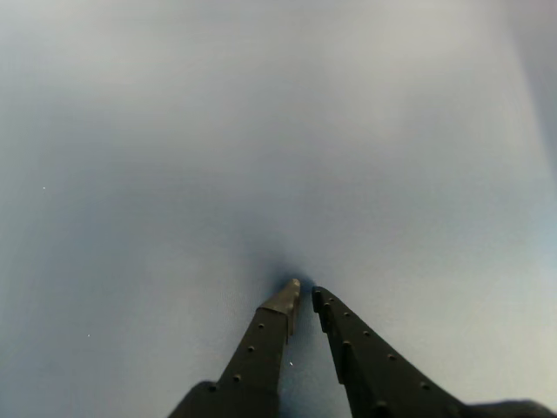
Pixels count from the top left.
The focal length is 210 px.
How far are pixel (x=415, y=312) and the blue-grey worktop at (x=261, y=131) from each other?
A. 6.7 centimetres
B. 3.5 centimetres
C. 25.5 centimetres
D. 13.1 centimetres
D. 13.1 centimetres
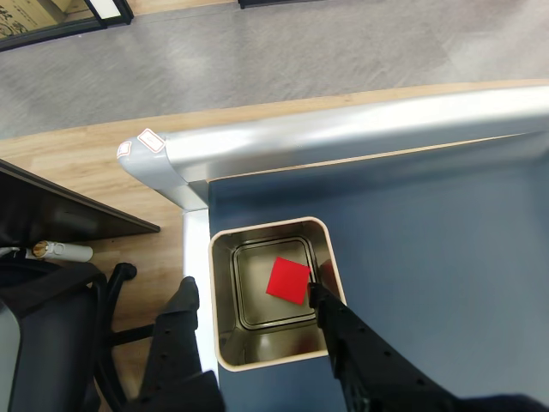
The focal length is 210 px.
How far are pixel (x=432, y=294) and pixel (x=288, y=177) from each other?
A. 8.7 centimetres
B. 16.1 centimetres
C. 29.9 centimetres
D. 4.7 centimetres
B. 16.1 centimetres
